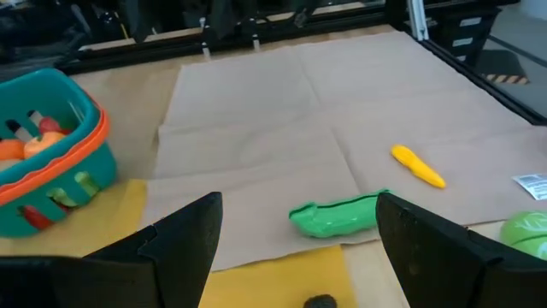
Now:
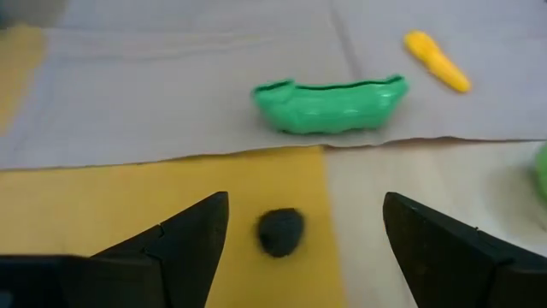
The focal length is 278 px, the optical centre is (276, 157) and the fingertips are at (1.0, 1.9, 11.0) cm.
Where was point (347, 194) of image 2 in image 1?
[364, 279]
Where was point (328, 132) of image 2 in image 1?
[344, 233]
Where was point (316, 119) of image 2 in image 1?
[333, 227]
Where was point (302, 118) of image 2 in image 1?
[324, 227]
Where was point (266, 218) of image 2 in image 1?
[309, 303]
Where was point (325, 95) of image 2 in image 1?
[336, 210]
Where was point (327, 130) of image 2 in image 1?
[343, 232]
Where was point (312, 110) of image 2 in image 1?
[329, 222]
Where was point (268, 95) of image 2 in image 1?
[299, 215]
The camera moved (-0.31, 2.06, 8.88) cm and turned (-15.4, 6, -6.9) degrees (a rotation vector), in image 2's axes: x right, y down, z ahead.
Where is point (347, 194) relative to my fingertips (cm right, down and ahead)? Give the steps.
Match in image 1: (364, 279)
Lens distortion: small
Without the rotation = (364, 279) rotated by (15.4, -6, 6.9) degrees = (318, 203)
Disparity in x = 318 - 347 = -29 px
Pixels from centre = 318 - 276 = 42 px
Depth = (focal length × move right - pixels from centre × move ahead) / disparity = (278 × (-0.31) - 42 × 8.88) / (-29) = (-86.18 - 372.96) / (-29) = -459.14 / (-29) = 15.8 cm
Right of the camera = (x - centre x) × depth / focal length = (347 - 276) × 15.8 / 278 = 4.0 cm
Down from the camera = (y - centre y) × depth / focal length = (194 - 157) × 15.8 / 278 = 2.1 cm
Offset = (right, down, depth) - fingertips = (4.0, 2.1, 15.8) - (1.0, 1.9, 11.0) = (3.0, 0.2, 4.8) cm
Is that point where the fingertips would close? no
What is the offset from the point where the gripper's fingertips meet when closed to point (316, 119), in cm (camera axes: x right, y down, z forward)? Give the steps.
Match in image 1: (333, 227)
Lens distortion: small
Without the rotation = (333, 227) rotated by (15.4, -6, 6.9) degrees = (298, 155)
Disparity in y = 155 - 119 = 36 px
Pixels from centre = 155 - 157 = -2 px
Depth = (focal length × move down - pixels from centre × move ahead) / disparity = (278 × 2.06 - (-2) × 8.88) / 36 = (572.68 - (-17.76)) / 36 = 590.44 / 36 = 16.4 cm
Right of the camera = (x - centre x) × depth / focal length = (316 - 276) × 16.4 / 278 = 2.4 cm
Down from the camera = (y - centre y) × depth / focal length = (119 - 157) × 16.4 / 278 = -2.2 cm
Offset = (right, down, depth) - fingertips = (2.4, -2.2, 16.4) - (1.0, 1.9, 11.0) = (1.4, -4.1, 5.4) cm
Is that point where the fingertips would close? no
